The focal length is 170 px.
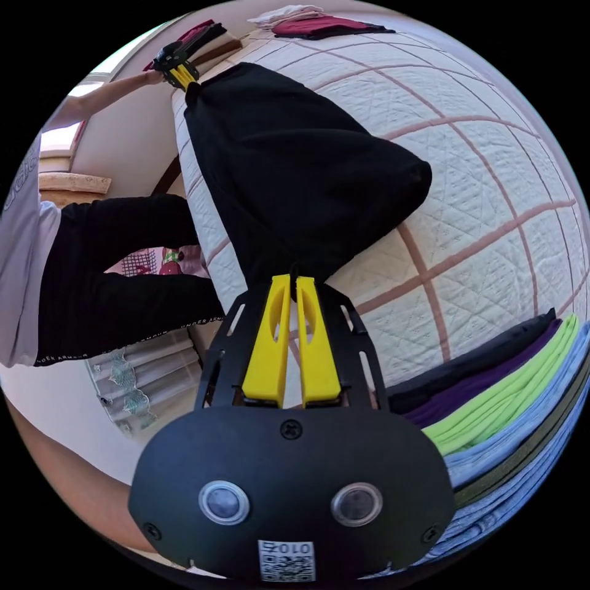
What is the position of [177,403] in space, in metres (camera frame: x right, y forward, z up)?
(-0.814, 0.891, -0.700)

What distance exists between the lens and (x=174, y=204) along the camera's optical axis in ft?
1.337

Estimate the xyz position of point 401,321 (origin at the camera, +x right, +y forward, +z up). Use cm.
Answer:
(12.1, 17.3, -2.3)

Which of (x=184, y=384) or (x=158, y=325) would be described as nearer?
(x=158, y=325)

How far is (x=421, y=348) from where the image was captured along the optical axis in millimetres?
168

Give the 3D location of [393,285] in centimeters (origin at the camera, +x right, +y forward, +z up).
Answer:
(10.9, 17.1, 1.8)

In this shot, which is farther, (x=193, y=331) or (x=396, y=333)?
(x=193, y=331)

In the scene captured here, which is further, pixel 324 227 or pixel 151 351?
pixel 151 351

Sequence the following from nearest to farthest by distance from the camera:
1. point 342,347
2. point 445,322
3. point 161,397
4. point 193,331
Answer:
point 342,347 → point 445,322 → point 161,397 → point 193,331

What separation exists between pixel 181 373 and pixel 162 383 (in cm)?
16.5

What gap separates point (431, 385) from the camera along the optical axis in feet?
0.484

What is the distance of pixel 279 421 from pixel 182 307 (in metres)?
0.454

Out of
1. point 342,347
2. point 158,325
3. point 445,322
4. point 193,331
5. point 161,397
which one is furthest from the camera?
point 193,331

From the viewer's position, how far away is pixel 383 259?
0.172 meters

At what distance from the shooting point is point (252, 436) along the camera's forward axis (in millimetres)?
43

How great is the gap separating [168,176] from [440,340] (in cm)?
203.5

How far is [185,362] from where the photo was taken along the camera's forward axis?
42.62 inches

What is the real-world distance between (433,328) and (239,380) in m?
0.207

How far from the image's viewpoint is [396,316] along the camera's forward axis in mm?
174

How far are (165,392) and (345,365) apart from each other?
132.2cm

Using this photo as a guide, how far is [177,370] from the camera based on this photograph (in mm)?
1002

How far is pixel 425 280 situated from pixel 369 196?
10.9 cm

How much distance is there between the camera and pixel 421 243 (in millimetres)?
152
